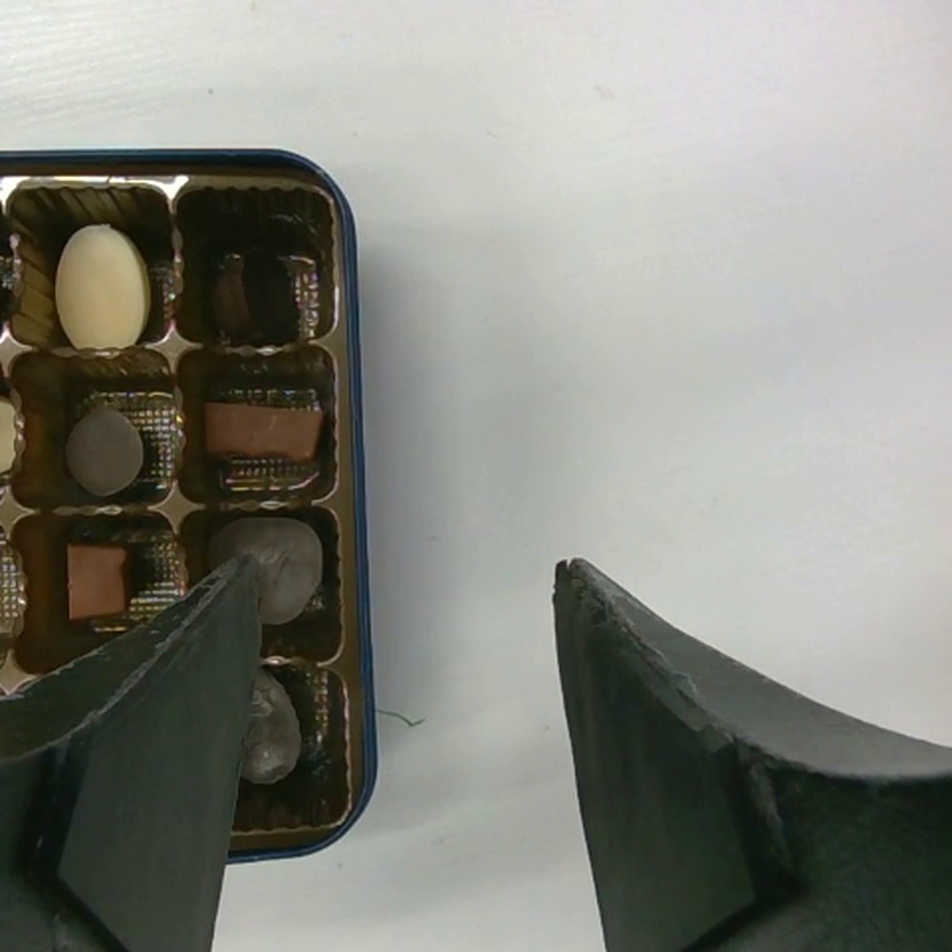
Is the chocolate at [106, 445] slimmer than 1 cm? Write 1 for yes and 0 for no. 0
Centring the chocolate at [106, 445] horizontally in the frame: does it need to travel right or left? Right.
